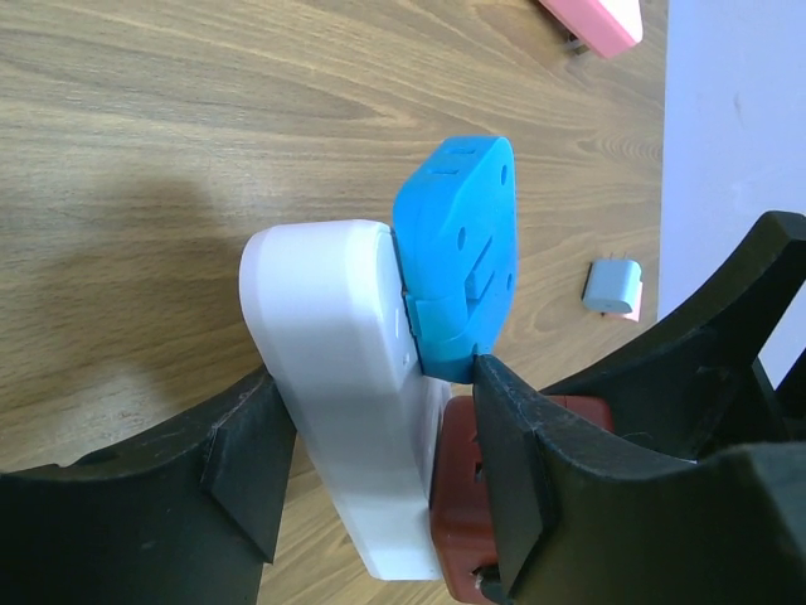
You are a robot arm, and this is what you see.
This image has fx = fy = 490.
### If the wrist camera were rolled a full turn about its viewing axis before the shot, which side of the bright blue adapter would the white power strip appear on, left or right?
Left

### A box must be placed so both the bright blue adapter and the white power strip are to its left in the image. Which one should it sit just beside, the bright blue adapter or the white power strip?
The bright blue adapter

